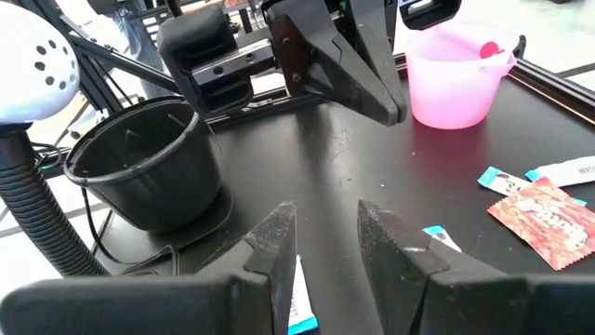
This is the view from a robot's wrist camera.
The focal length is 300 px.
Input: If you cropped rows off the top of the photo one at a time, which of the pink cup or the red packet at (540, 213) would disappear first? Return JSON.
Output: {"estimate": "the pink cup"}
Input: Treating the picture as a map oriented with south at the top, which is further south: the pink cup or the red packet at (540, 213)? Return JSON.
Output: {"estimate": "the pink cup"}
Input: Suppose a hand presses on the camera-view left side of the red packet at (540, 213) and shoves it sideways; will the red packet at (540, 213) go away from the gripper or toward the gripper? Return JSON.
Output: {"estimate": "away from the gripper"}
